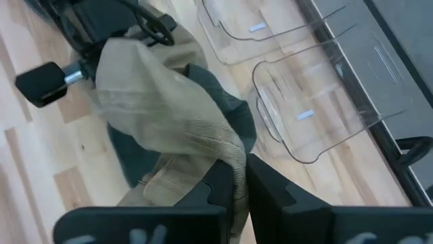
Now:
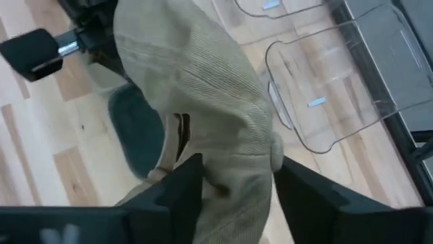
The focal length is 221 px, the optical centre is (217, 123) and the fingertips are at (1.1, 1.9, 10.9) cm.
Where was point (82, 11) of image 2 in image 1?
[87, 45]
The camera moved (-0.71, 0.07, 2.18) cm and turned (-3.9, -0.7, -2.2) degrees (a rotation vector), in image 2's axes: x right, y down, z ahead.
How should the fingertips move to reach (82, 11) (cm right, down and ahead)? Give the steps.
Same point in image 1: (87, 45)
Lens distortion: small
Corrected for the turn = (87, 45) rotated by (3.9, 0.7, 2.2) degrees = (91, 23)
Disparity in y = 23 - 11 = 12 px
Pixels from centre = 23 - 123 = -100 px
Depth = (focal length * move down - pixels from centre * move ahead) / disparity = (221 * 0.07 - (-100) * 2.18) / 12 = (15.47 - (-218)) / 12 = 233.47 / 12 = 19.5 cm
Right of the camera ≈ -12.1 cm
Down from the camera ≈ -10.0 cm
From the fingertips = (right, down, depth) - fingertips = (-12.1, -10.0, 19.5) - (1.1, 1.9, 10.9) = (-13.2, -11.9, 8.6) cm
Between the fingers? no
